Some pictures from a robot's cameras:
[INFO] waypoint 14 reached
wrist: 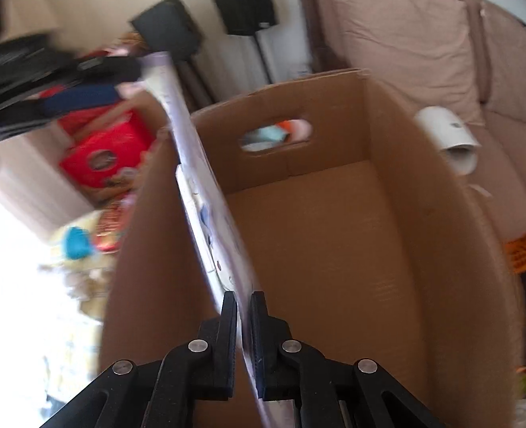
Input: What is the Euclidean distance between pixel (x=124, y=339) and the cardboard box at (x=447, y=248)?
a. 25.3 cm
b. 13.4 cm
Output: a.
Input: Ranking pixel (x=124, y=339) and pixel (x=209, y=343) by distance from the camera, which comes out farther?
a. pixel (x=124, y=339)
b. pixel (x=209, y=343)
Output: a.
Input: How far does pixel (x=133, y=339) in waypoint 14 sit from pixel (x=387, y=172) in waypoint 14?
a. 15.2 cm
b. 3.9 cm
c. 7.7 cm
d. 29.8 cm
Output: d.
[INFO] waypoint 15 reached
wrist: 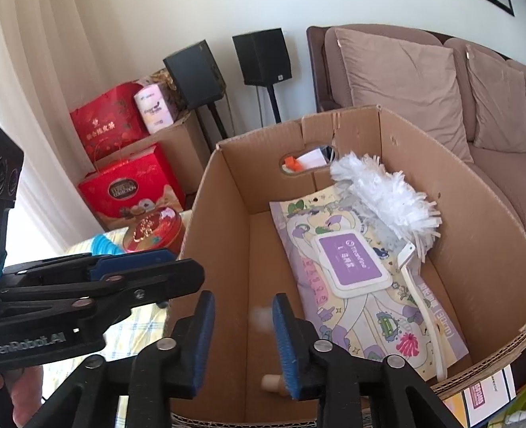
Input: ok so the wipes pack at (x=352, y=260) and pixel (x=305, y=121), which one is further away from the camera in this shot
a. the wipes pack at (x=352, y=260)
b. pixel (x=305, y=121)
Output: b.
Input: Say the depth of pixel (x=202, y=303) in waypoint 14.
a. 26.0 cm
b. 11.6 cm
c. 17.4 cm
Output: a.
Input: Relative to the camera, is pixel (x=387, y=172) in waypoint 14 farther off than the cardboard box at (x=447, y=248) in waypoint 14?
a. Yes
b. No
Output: a.
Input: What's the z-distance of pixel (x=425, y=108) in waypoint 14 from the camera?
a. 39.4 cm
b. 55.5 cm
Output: b.
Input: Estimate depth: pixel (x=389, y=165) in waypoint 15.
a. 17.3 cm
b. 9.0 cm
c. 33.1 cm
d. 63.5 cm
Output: c.
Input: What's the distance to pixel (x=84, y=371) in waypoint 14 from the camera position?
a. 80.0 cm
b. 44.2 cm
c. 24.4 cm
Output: c.
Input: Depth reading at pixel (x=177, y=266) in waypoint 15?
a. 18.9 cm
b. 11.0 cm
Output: b.
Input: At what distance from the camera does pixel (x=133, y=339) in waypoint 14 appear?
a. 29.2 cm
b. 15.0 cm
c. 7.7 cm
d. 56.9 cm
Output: b.
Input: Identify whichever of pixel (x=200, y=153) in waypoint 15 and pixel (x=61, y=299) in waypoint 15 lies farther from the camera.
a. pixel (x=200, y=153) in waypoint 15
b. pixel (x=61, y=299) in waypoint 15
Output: a.
